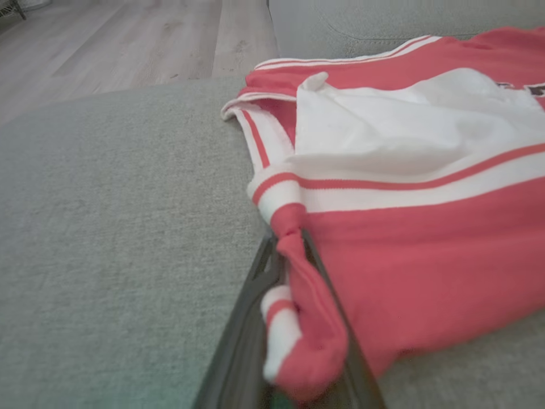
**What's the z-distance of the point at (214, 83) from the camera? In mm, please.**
226

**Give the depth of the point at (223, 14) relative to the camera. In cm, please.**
159.8

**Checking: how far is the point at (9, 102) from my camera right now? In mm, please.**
1105

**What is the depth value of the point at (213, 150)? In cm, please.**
15.0

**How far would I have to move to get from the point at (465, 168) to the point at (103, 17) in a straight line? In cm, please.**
234.8

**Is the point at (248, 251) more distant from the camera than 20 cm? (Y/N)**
N.

